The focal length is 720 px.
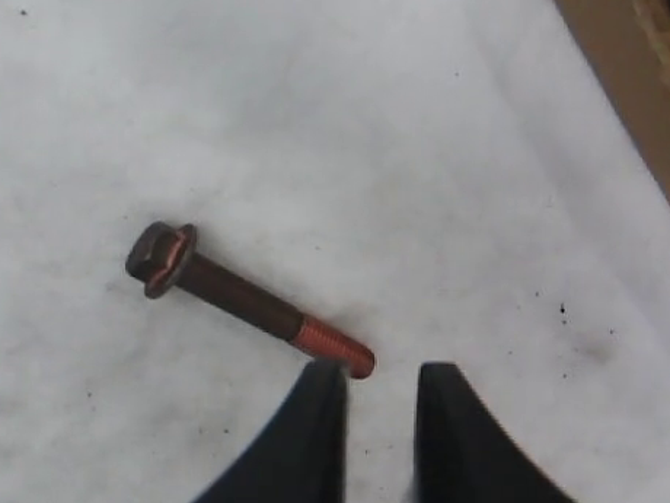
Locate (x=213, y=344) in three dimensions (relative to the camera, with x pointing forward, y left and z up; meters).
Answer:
(0.197, 0.033, -0.025)

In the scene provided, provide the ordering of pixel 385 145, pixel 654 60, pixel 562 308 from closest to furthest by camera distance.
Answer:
pixel 654 60
pixel 385 145
pixel 562 308

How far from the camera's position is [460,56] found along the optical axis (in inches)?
7.51

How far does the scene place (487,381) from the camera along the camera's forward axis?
8.76 inches

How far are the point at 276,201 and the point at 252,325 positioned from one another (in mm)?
35

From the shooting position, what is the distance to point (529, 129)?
0.662 ft

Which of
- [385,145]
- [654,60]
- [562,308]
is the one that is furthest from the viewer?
[562,308]

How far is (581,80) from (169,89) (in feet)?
0.373

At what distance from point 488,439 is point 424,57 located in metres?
0.124

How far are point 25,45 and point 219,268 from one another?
66 mm

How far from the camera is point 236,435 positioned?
20.7 cm

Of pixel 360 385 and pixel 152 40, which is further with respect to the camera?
pixel 360 385

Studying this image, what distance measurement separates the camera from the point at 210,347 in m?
0.198

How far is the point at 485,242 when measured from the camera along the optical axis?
20.9 centimetres

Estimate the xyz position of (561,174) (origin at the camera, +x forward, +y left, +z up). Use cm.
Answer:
(20.8, -6.7, 2.3)

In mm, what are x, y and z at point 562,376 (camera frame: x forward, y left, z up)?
(229, -73, -40)

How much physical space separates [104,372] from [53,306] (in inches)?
0.86

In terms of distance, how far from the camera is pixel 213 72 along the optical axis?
17.7cm

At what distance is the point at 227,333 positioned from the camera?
19.7cm

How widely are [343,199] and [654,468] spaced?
15.2 cm

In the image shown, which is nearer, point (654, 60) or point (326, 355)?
point (654, 60)

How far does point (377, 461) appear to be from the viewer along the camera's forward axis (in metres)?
0.221

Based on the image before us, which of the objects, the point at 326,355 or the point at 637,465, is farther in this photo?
the point at 637,465
